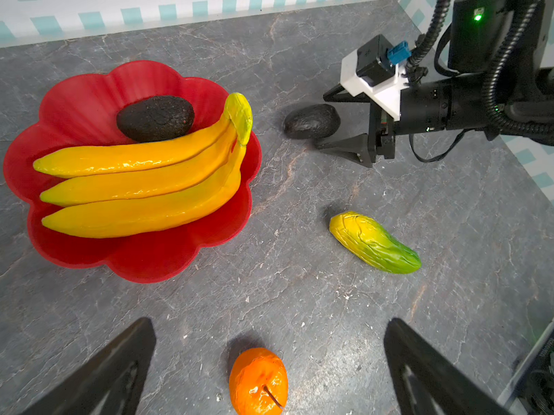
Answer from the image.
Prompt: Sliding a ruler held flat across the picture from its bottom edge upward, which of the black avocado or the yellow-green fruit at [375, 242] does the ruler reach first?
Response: the yellow-green fruit

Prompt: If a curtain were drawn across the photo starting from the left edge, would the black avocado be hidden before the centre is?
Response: yes

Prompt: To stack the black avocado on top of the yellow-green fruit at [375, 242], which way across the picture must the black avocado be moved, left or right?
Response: right

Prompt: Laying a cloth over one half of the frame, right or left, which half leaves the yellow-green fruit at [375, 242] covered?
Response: right

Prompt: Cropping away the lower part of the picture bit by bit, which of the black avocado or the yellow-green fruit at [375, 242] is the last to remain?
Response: the black avocado

